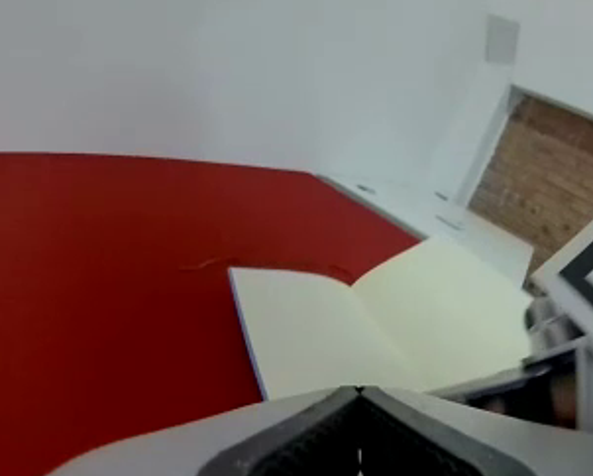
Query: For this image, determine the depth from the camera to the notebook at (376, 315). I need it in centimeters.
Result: 30.7 centimeters from the camera.
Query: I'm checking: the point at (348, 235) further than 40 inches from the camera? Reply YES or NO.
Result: NO
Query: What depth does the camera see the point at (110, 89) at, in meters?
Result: Roughly 0.442 meters from the viewpoint.
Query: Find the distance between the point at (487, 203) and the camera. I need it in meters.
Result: Depth: 1.398 meters.
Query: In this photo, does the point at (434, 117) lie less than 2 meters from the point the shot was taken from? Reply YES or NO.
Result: YES
